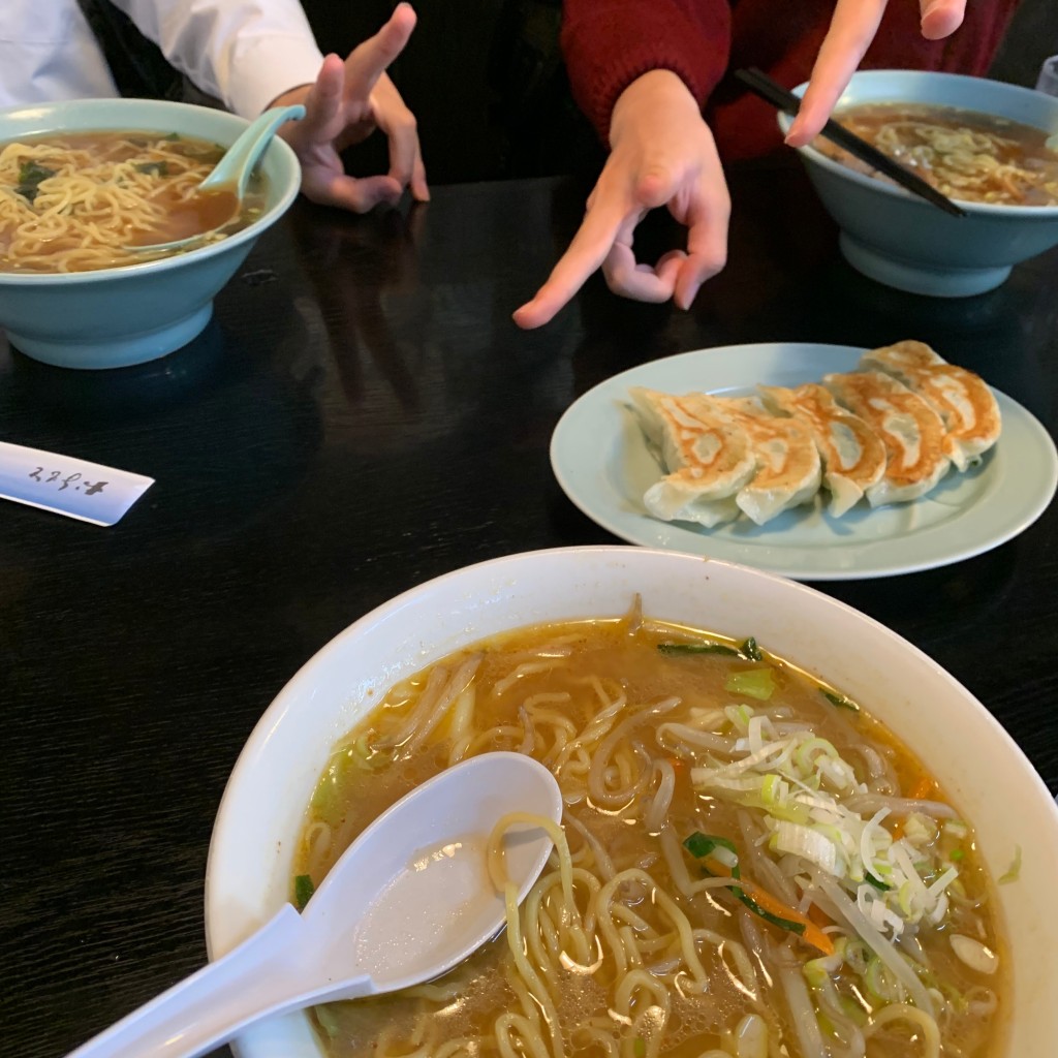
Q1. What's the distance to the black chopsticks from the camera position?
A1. Around 76.0 centimetres

